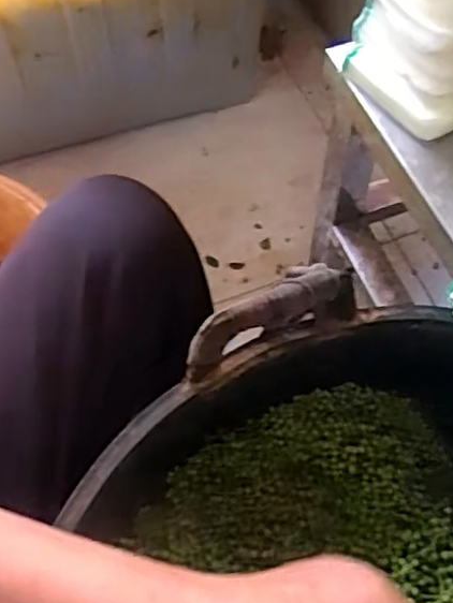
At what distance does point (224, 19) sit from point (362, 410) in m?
0.668

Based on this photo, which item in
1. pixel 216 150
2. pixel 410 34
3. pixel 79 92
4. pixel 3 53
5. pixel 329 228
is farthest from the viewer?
pixel 216 150

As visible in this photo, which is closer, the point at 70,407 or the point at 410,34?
the point at 410,34

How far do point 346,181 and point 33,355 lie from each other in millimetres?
357

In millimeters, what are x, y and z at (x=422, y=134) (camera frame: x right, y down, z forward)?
(156, -133, 546)

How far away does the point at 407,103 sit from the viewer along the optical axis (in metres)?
0.547

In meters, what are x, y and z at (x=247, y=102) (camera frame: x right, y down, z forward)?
(0.037, -0.347, 1.212)

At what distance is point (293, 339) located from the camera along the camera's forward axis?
1.537ft

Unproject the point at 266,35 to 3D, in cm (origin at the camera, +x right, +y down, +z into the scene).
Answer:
(7.3, -48.0, 125.0)

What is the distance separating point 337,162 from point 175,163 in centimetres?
48.6

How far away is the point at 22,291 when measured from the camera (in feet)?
1.832

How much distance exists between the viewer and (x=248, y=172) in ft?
3.715

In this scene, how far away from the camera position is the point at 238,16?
1014mm

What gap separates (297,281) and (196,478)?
0.547 ft

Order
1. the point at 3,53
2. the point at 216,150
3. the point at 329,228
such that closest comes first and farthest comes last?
the point at 329,228, the point at 3,53, the point at 216,150

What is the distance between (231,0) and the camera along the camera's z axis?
978mm

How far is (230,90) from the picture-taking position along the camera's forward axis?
1.155 meters

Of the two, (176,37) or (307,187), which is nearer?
(176,37)

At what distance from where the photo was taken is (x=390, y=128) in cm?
57.3

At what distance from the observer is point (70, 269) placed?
55.4cm

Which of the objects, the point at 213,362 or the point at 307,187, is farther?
the point at 307,187

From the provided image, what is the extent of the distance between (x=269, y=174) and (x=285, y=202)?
0.194 feet

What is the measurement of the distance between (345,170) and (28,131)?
57.7 centimetres
